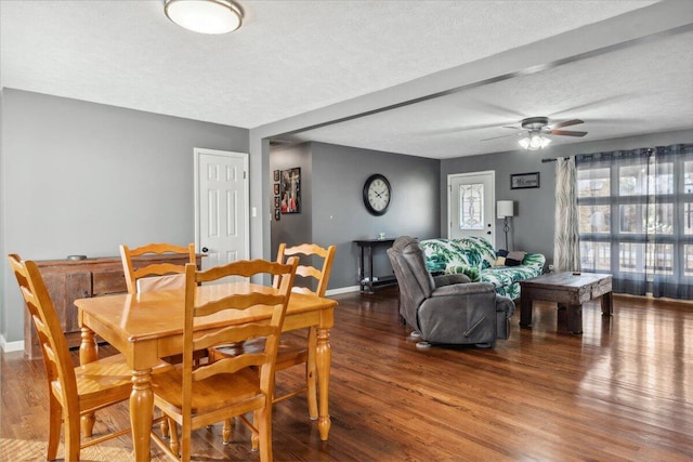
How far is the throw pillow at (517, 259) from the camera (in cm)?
651.2
